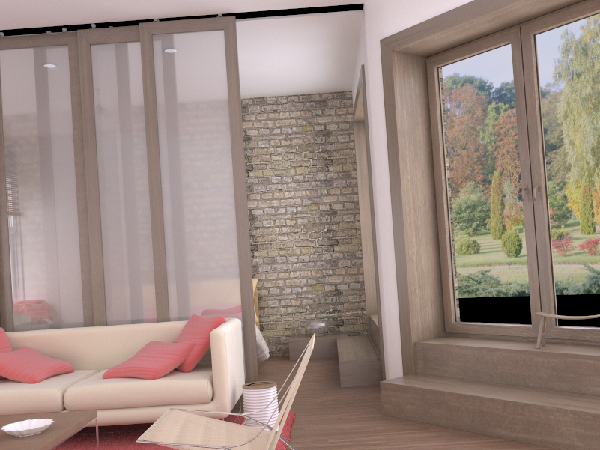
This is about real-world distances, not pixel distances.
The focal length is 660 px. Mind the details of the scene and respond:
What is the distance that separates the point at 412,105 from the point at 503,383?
2.26 metres

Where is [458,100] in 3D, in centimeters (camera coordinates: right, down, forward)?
(124, -97, 520)

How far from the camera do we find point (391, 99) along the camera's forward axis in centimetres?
523

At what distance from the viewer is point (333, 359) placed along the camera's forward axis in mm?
7666

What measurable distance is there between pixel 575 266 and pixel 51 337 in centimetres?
393

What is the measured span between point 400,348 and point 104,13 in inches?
140

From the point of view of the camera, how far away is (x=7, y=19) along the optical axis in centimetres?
540

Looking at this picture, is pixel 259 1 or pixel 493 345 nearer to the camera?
pixel 493 345

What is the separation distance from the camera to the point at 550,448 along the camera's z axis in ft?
12.3

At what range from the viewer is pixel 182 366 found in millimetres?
4672

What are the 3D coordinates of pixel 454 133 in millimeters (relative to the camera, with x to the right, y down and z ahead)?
(1218, -720, 5234)

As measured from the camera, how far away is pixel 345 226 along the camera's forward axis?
8253 millimetres

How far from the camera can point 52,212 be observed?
5633 millimetres

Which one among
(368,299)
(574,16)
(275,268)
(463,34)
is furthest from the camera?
(275,268)

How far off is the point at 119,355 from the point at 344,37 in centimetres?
352

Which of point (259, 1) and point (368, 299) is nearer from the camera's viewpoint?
point (259, 1)

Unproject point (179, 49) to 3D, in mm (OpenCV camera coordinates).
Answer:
(-997, -1450, 5560)

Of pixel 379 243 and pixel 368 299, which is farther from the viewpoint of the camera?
pixel 368 299

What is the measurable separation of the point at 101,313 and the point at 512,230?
11.0 feet

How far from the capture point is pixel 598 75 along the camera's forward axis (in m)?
4.31

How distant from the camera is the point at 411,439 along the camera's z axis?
4.13m

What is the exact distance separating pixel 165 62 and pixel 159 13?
0.38 m

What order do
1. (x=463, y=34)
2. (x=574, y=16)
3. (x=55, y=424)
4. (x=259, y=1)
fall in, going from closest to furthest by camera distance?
(x=55, y=424) → (x=574, y=16) → (x=463, y=34) → (x=259, y=1)
